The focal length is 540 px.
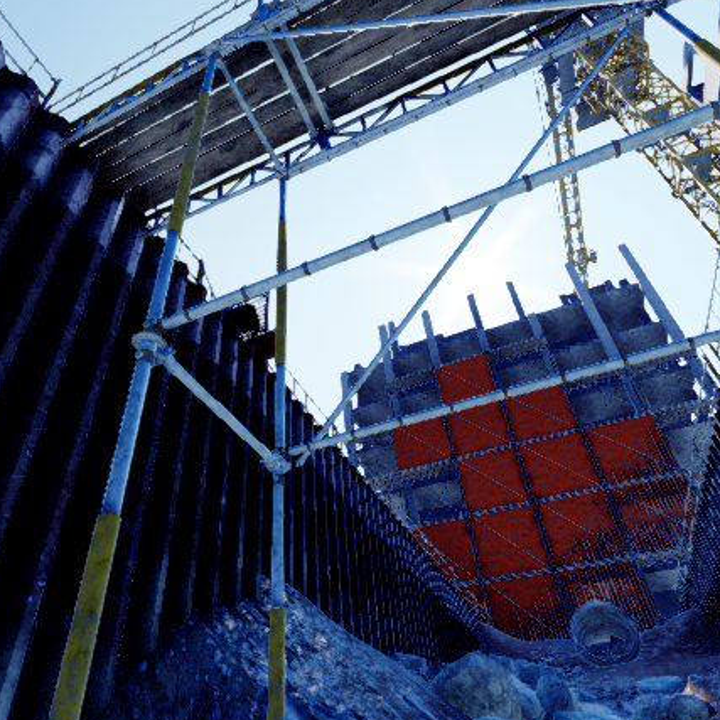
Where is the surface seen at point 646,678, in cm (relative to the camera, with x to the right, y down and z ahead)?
(832, 941, 1682)

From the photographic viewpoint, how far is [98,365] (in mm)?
5495

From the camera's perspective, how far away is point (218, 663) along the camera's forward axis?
17.0 ft

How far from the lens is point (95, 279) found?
19.5 ft

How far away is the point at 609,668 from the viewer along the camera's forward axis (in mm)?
18880

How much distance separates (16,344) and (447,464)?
35.0 metres

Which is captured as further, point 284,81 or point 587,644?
point 587,644

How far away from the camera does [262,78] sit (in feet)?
20.3

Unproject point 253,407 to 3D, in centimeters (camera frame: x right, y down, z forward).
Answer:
(-185, 81, 905)

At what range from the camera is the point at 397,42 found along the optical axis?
609 centimetres

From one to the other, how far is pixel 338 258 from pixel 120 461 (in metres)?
1.37

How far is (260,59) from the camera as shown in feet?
19.8

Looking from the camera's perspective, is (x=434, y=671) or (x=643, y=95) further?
(x=643, y=95)

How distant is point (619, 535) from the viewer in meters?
32.7

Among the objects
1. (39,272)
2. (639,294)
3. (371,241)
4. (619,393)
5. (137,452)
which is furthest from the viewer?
(639,294)

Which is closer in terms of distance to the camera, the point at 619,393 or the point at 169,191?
the point at 169,191

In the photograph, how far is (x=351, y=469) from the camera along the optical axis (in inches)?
513

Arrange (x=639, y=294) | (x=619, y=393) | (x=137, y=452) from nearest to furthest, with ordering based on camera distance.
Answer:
1. (x=137, y=452)
2. (x=619, y=393)
3. (x=639, y=294)

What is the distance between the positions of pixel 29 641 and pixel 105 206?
495 cm

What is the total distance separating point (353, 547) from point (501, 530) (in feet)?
79.4

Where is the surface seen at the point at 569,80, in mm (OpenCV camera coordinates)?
(15048, -20554, 41784)

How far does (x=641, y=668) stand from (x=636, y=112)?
30.1 meters

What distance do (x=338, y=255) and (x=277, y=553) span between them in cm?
200
